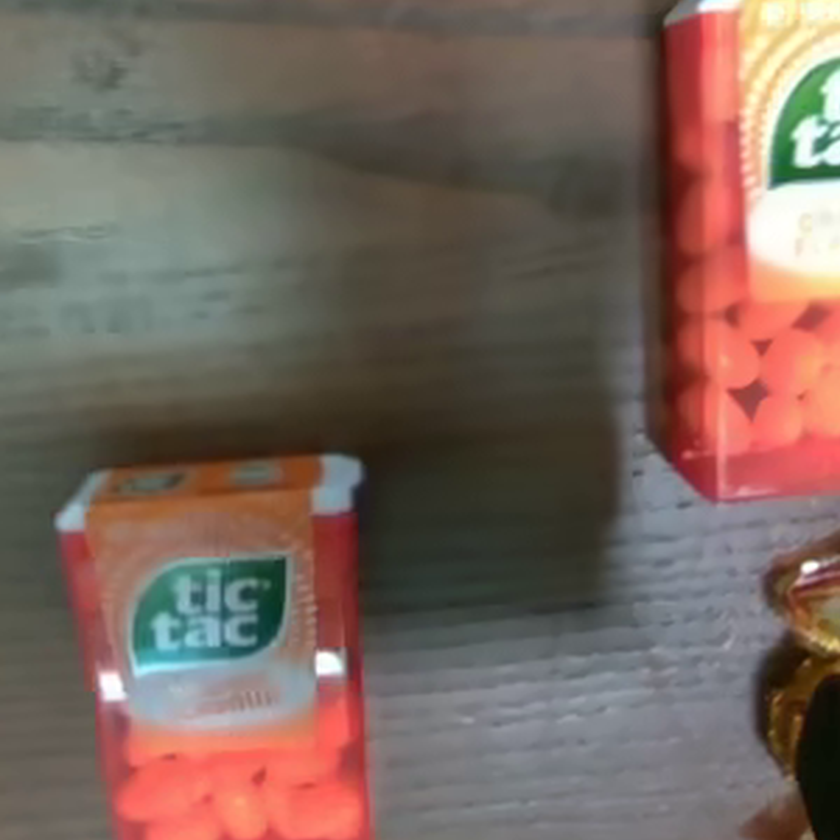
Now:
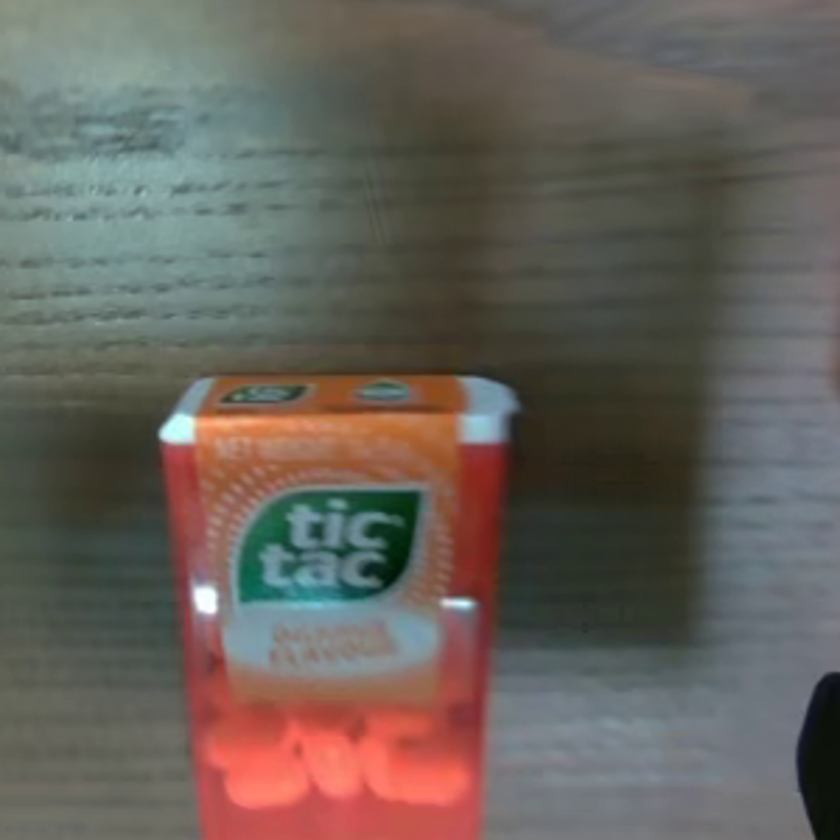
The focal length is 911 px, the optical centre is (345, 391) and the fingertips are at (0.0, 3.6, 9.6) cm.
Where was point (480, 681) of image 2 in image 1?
[358, 724]
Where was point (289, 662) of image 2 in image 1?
[186, 717]
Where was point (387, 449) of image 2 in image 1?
[251, 524]
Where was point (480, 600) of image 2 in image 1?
[348, 650]
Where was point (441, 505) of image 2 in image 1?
[303, 569]
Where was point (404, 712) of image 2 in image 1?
[295, 757]
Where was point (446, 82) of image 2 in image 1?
[283, 209]
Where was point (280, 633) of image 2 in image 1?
[175, 691]
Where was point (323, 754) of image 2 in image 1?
[227, 801]
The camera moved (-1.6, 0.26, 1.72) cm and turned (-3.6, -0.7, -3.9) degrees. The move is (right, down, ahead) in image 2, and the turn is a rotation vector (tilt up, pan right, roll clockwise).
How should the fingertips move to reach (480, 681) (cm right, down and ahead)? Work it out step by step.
Same point in image 1: (358, 724)
Lens distortion: small
Corrected for the turn = (358, 724) rotated by (3.6, 0.7, 3.9) degrees = (348, 661)
Shift in x = 348 − 480 = -132 px
Pixels from centre = 348 − 345 = 3 px
Depth = (focal length × move right − pixels from centre × move ahead) / shift = (911 × (-1.6) − 3 × 1.72) / (-132) = (-1457.6 − 5.16) / (-132) = -1462.76 / (-132) = 11.1 cm
Right of the camera = (x − centre x) × depth / focal length = (480 − 345) × 11.1 / 911 = 1.6 cm
Down from the camera = (y − centre y) × depth / focal length = (681 − 391) × 11.1 / 911 = 3.5 cm
From the fingertips = (right, down, depth) − fingertips = (1.6, 3.5, 11.1) − (0.0, 3.6, 9.6) = (1.6, -0.1, 1.5) cm
Between the fingers? maybe
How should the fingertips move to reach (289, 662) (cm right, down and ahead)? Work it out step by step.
Same point in image 1: (186, 717)
Lens distortion: small
Corrected for the turn = (186, 717) rotated by (3.6, 0.7, 3.9) degrees = (181, 642)
Shift in x = 181 − 289 = -108 px
Pixels from centre = 181 − 345 = -164 px
Depth = (focal length × move right − pixels from centre × move ahead) / shift = (911 × (-1.6) − (-164) × 1.72) / (-108) = (-1457.6 − (-282.08)) / (-108) = -1175.52 / (-108) = 10.9 cm
Right of the camera = (x − centre x) × depth / focal length = (289 − 345) × 10.9 / 911 = -0.7 cm
Down from the camera = (y − centre y) × depth / focal length = (662 − 391) × 10.9 / 911 = 3.2 cm
From the fingertips = (right, down, depth) − fingertips = (-0.7, 3.2, 10.9) − (0.0, 3.6, 9.6) = (-0.7, -0.4, 1.3) cm
Between the fingers? maybe
